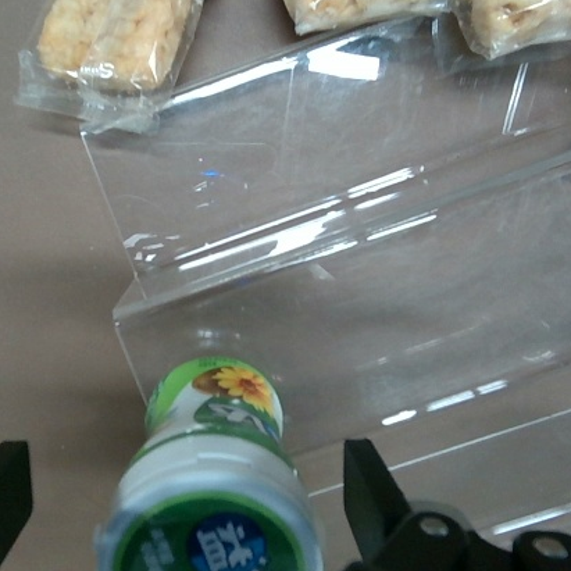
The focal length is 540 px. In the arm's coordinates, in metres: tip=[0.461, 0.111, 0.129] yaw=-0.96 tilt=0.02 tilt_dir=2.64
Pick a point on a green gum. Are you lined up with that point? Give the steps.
Green gum: pixel (207, 525)
Where the gripper would land: (192, 445)
Gap right in the image ≈ 0.005 m
Gap up in the image ≈ -0.003 m
Image right, in the arm's axes = (cos(yaw), sin(yaw)) = (cos(-0.96), sin(-0.96)) = (0.574, -0.819)
Image up, in the arm's axes = (-sin(yaw), cos(yaw)) = (0.819, 0.574)
Move = gap right * image right + gap up * image up = 0.005 * (0.574, -0.819) + (-0.003) * (0.819, 0.574) = (0.000, -0.006) m
Goal = tip + move = (0.461, 0.111) + (0.000, -0.006) = (0.461, 0.105) m
Length of the move = sqrt(0.000^2 + (-0.006)^2) = 0.006 m
Lined up (within 0.02 m)? 0.006 < 0.02, so yes
